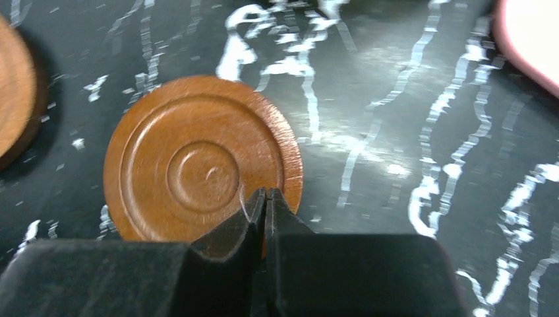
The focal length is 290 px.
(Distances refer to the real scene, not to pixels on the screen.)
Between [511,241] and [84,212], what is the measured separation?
24.8 centimetres

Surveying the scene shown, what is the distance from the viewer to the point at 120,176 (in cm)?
15.8

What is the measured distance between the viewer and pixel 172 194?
6.24 inches

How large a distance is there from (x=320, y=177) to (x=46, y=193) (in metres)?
0.163

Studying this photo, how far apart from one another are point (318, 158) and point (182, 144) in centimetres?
7.7

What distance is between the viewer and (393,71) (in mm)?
165

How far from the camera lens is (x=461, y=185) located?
0.531 feet

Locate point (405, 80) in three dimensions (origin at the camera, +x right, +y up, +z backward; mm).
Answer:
(72, 46, -164)

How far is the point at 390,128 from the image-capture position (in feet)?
0.538

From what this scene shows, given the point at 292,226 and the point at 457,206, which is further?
the point at 457,206

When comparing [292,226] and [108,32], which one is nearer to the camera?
[292,226]

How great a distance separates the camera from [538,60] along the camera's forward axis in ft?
0.508

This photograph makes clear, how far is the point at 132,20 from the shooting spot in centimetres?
17.0

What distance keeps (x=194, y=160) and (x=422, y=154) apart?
5.11 inches

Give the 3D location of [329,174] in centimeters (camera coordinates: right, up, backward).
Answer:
(2.8, -0.7, -16.4)

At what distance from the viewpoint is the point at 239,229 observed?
0.304 ft

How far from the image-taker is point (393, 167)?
16.3 centimetres

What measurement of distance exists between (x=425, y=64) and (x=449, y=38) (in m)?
0.021

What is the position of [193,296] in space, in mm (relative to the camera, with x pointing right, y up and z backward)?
(-12, -19, -40)

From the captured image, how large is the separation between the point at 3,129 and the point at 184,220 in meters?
0.111
